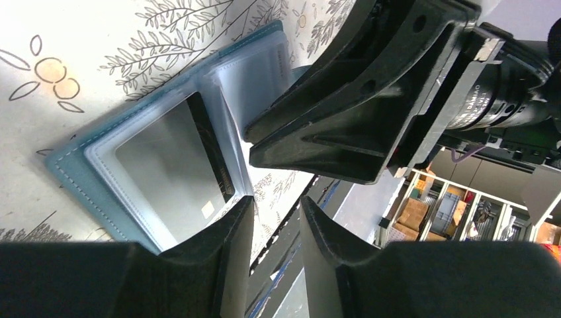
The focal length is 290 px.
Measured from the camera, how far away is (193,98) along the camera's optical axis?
0.150 m

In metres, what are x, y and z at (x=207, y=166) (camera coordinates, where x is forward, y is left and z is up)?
(0.174, 0.046, -0.003)

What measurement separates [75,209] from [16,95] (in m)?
0.054

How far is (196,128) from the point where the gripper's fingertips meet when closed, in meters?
0.059

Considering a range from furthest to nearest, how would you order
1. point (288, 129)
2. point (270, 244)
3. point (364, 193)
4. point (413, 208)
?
point (413, 208) > point (364, 193) > point (270, 244) > point (288, 129)

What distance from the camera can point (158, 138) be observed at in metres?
0.140

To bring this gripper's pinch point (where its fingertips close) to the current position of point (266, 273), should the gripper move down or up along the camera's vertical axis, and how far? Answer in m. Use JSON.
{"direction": "down", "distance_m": 0.106}

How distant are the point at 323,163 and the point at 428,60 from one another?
0.081 metres

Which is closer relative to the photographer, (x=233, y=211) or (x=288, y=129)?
(x=233, y=211)

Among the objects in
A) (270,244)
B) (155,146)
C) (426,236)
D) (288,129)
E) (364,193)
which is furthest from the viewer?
(426,236)

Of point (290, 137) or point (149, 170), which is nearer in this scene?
point (149, 170)

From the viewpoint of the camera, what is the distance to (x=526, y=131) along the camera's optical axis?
208 millimetres

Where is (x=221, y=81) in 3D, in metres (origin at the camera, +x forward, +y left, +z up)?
(0.157, 0.033, 0.045)

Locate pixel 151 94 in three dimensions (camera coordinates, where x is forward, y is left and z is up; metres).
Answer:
(0.136, 0.062, 0.032)

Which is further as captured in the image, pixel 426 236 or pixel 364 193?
pixel 426 236

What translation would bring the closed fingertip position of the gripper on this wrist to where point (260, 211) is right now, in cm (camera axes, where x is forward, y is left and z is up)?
(11.4, 1.7, -2.7)

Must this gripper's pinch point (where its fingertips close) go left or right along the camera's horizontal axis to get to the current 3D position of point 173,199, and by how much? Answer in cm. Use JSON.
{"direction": "left", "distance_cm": 5.9}

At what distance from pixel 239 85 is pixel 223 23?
35 mm

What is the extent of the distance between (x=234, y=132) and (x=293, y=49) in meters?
0.089

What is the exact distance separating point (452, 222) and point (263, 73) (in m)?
4.121

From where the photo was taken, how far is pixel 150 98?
0.135m

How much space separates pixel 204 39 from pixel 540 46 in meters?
0.199

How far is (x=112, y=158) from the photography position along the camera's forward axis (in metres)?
0.123

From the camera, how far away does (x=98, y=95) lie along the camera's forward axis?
0.121m

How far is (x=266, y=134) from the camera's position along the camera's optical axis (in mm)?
187

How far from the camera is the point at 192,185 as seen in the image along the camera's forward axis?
6.62 inches

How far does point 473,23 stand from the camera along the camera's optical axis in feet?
0.390
